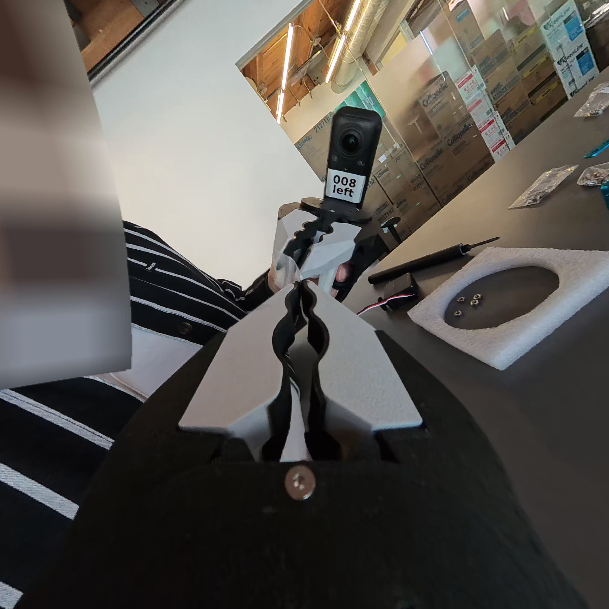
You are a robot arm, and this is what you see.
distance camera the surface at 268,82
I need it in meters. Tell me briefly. Looks like 4.08 m.
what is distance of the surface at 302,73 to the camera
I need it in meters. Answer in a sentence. It's roughly 4.37 m from the lens.
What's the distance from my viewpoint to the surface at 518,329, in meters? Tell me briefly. Roughly 0.19 m.
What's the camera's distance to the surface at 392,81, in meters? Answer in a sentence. That's 2.34 m.
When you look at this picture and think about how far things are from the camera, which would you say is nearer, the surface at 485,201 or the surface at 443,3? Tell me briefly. the surface at 485,201
